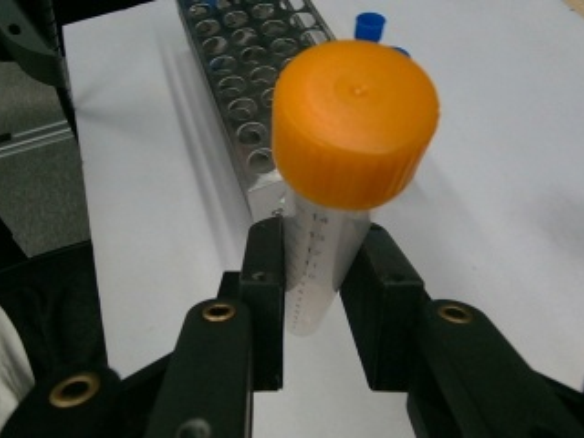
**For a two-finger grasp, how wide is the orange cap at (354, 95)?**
2 cm.

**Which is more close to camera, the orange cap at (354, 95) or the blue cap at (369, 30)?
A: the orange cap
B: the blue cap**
A

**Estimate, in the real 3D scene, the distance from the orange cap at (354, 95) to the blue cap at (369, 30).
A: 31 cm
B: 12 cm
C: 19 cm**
C

